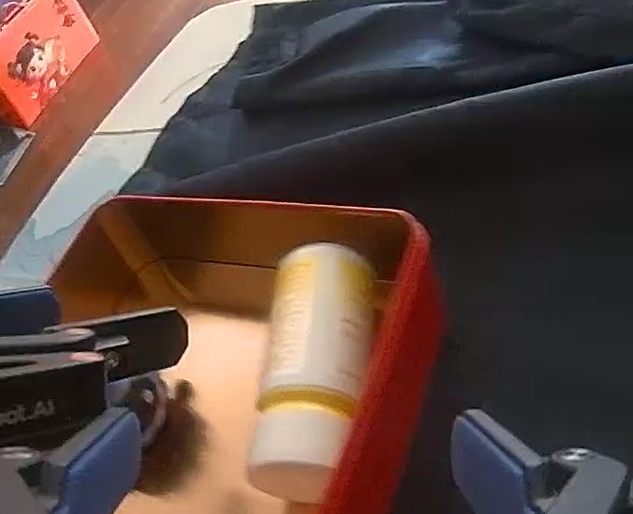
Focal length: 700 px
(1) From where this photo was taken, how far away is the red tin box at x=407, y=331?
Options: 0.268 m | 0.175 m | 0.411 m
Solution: 0.268 m
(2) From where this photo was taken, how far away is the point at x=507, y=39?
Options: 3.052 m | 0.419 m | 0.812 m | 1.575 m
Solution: 0.419 m
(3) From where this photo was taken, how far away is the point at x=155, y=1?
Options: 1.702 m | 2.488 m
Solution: 2.488 m
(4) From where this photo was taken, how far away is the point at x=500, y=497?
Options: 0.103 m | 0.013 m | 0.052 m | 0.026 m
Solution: 0.103 m
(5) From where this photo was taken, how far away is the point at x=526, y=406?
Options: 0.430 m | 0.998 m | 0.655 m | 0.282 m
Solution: 0.282 m
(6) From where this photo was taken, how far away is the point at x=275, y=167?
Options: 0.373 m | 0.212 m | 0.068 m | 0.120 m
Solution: 0.373 m
